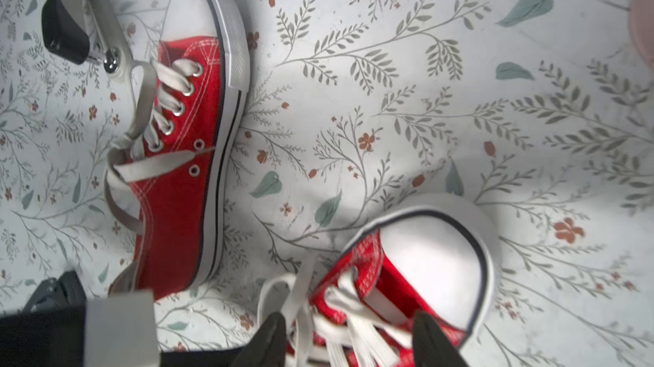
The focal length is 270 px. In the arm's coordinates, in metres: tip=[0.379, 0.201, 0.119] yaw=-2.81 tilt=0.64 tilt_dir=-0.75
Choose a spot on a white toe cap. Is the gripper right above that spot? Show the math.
White toe cap: pixel (433, 263)
Going straight down, the gripper lands at: (388, 283)
Gap right in the image ≈ 0.024 m
Gap up in the image ≈ 0.013 m
Image right, in the arm's axes = (cos(yaw), sin(yaw)) = (cos(-2.81), sin(-2.81)) = (-0.946, -0.326)
Image up, in the arm's axes = (-sin(yaw), cos(yaw)) = (0.326, -0.946)
Move = gap right × image right + gap up × image up = 0.024 × (-0.946, -0.326) + 0.013 × (0.326, -0.946) = (-0.018, -0.020) m
New position = tip + move = (0.379, 0.201) + (-0.018, -0.020) = (0.361, 0.181) m
Distance to move = √((-0.018)² + (-0.020)²) = 0.027 m
Lined up (within 0.02 m)? 0.027 ≥ 0.02, so no
